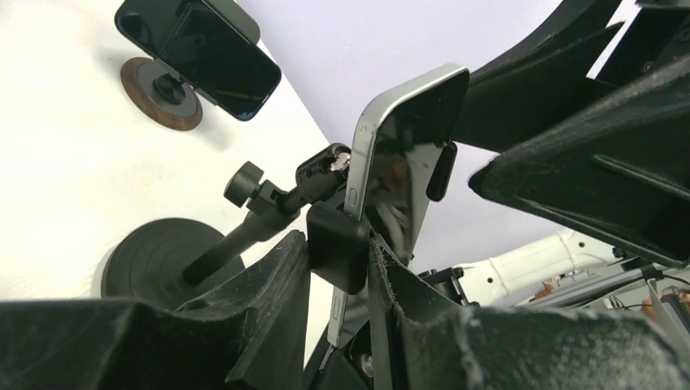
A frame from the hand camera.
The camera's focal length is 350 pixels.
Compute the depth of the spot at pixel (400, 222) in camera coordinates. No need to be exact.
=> about 165 millimetres
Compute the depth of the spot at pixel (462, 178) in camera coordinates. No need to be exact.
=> about 731 millimetres
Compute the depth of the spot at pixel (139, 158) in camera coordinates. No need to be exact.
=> about 330 millimetres
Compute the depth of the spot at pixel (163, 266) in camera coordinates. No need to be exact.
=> about 282 millimetres
